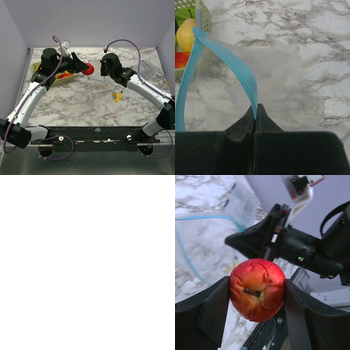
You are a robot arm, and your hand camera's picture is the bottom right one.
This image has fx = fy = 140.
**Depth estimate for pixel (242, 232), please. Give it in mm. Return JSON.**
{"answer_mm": 255}

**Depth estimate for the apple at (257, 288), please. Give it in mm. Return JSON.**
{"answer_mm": 129}

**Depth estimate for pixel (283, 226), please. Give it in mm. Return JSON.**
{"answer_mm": 199}

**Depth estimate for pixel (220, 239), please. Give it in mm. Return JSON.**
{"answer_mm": 537}

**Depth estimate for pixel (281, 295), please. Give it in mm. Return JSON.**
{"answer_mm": 131}

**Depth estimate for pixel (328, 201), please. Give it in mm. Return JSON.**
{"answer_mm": 654}

